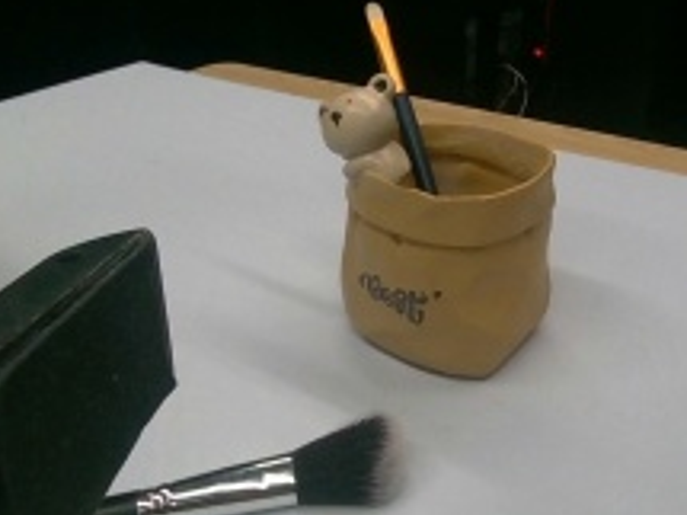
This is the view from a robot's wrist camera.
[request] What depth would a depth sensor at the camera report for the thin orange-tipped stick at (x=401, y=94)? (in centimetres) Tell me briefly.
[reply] It's 25.6 centimeters away.
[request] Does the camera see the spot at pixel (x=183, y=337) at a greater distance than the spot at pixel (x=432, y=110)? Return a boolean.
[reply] false
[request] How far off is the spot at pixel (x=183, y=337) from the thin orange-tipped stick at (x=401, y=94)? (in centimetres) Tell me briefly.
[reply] That's roughly 13.7 centimeters.
